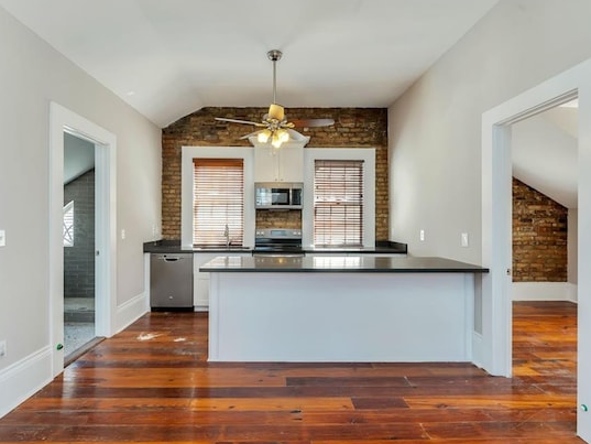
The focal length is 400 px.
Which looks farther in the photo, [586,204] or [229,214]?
[229,214]

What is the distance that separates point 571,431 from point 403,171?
3.49 m

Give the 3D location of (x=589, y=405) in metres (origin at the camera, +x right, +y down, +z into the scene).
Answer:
(1.62, 1.02, 2.29)

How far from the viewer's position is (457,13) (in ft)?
10.5

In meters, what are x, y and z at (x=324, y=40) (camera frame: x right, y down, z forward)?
(0.26, -1.66, 3.65)

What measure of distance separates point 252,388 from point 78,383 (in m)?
1.32

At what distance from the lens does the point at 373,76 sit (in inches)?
184

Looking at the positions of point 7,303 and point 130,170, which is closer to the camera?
point 7,303

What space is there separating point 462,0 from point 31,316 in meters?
3.91

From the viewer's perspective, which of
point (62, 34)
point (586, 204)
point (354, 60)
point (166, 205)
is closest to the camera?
point (586, 204)

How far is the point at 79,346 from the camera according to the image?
3812 mm

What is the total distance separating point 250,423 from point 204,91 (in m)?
4.11

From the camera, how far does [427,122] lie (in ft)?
14.6

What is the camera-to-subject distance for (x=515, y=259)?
6109 millimetres

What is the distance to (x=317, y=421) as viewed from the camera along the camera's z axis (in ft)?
8.06

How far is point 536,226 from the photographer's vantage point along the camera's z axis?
6106mm

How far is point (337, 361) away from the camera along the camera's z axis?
11.5ft

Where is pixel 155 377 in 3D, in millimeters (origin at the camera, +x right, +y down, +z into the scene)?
(-1092, 1210, 3097)

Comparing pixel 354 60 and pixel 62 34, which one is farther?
pixel 354 60

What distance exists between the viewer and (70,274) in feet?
18.7

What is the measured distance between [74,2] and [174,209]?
355 cm

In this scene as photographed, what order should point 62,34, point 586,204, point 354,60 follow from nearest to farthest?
point 586,204 < point 62,34 < point 354,60

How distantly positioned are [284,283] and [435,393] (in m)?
1.41
